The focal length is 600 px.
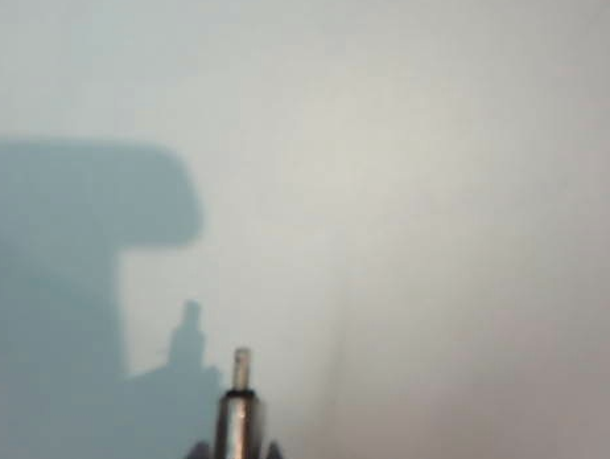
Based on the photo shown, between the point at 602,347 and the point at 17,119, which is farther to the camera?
the point at 602,347

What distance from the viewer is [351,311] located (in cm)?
16.0

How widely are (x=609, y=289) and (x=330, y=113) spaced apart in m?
0.090

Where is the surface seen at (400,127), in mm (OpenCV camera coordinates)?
(25, -26, 156)

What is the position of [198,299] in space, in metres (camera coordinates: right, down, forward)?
(-0.028, 0.018, 0.155)

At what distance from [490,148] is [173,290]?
0.091m

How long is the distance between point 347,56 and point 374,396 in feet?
0.295

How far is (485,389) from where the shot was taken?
0.543 feet

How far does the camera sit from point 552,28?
158 millimetres

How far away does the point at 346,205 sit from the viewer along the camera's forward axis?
15.7 cm

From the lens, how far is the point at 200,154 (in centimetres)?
15.2

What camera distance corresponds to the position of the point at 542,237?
0.163 meters

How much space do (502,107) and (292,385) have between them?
92mm

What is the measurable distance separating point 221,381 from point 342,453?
0.126 feet

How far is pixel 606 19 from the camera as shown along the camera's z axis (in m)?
0.159

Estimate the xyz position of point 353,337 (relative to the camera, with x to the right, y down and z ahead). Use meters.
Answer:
(0.013, 0.029, 0.160)

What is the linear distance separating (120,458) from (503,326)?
10.8 centimetres

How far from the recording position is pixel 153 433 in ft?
0.515

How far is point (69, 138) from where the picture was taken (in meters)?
0.148
